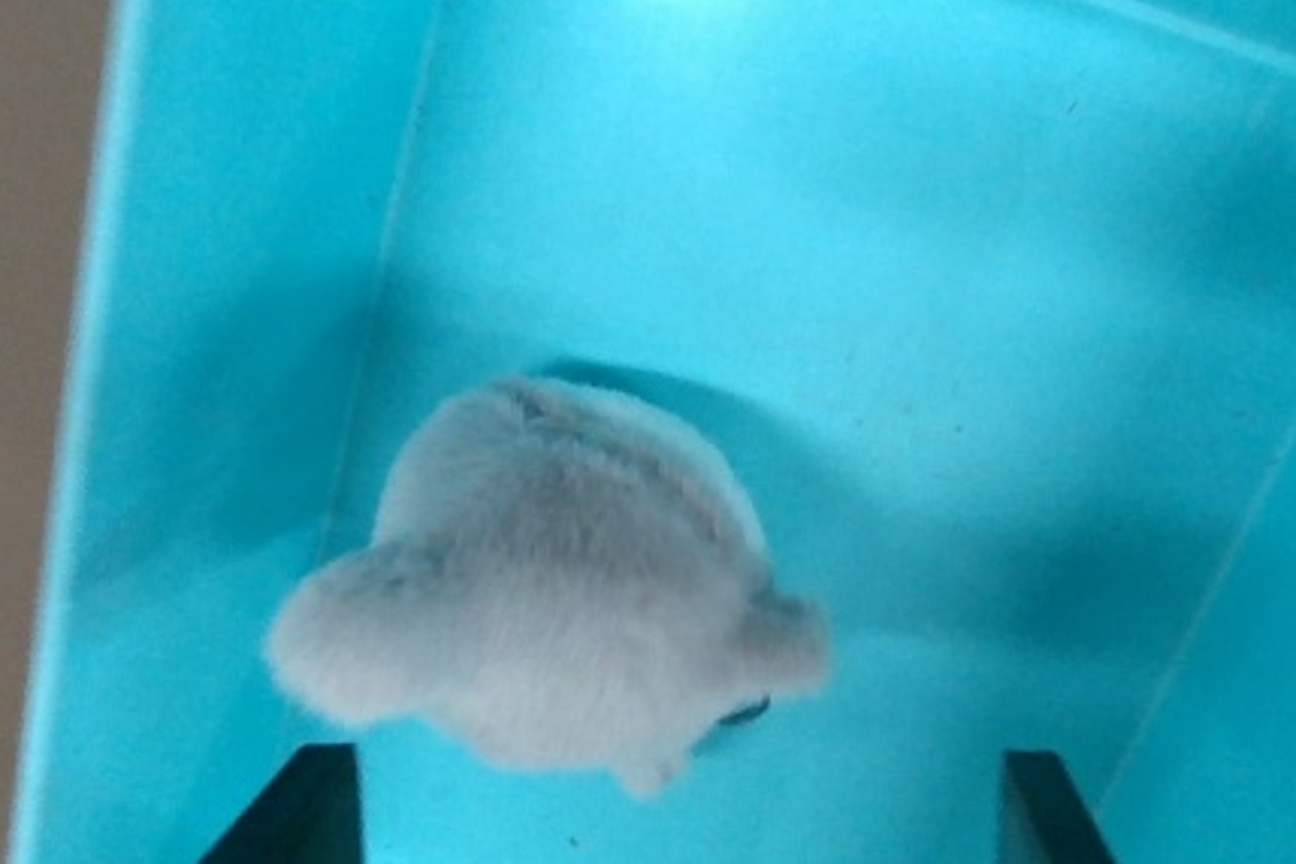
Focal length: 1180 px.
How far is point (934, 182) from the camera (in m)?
0.263
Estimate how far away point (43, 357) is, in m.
0.301
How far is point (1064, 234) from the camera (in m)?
0.263
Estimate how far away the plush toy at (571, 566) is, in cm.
22.3
